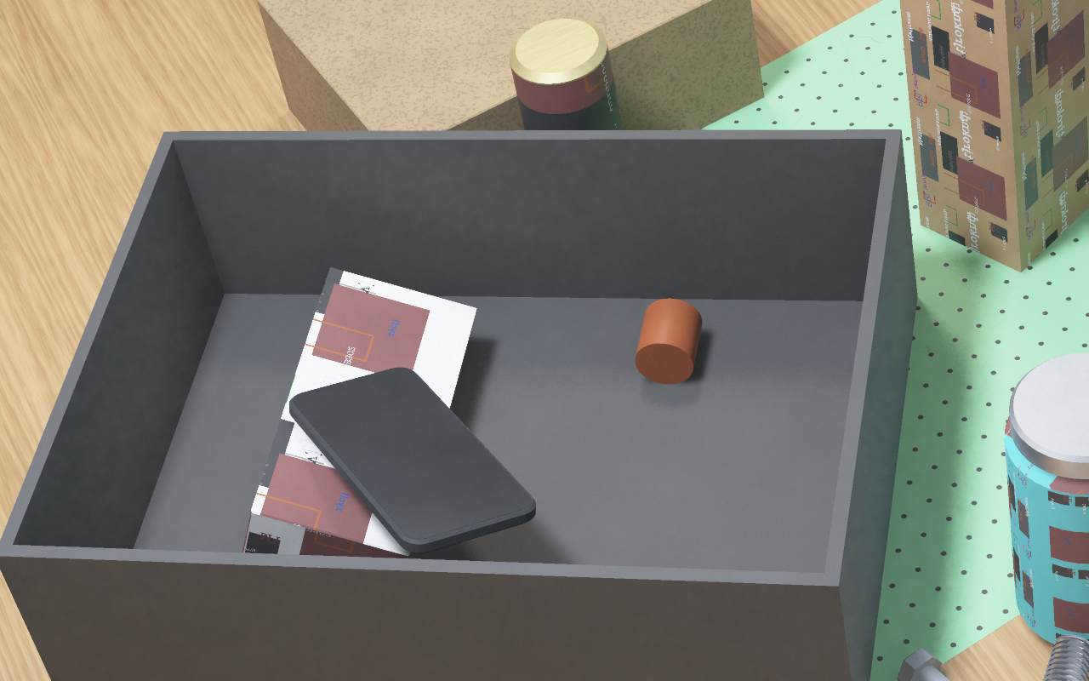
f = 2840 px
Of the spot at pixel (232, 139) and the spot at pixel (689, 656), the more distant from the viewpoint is the spot at pixel (232, 139).
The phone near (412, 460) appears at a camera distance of 5 ft.
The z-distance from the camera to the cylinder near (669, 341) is 5 ft.
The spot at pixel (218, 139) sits 5 ft from the camera.
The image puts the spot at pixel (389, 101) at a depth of 5 ft.
